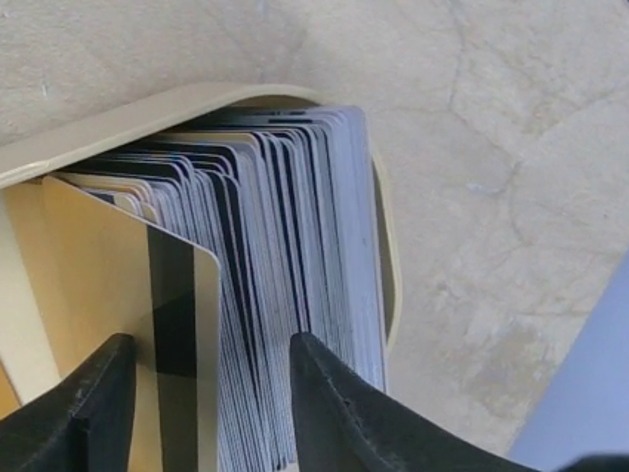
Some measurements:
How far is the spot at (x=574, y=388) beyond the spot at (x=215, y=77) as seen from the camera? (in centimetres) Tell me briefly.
Estimated 14.1 cm.

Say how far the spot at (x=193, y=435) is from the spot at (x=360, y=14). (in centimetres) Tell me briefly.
14.2 cm

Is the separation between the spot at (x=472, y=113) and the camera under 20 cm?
No

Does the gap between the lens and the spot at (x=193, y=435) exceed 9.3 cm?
Yes

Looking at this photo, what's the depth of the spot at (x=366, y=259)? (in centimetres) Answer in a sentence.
It's about 15.9 cm away.

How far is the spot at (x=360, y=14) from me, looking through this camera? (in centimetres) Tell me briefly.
Close to 21.1 cm.

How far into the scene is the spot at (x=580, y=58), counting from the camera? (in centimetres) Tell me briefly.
Close to 27.3 cm.

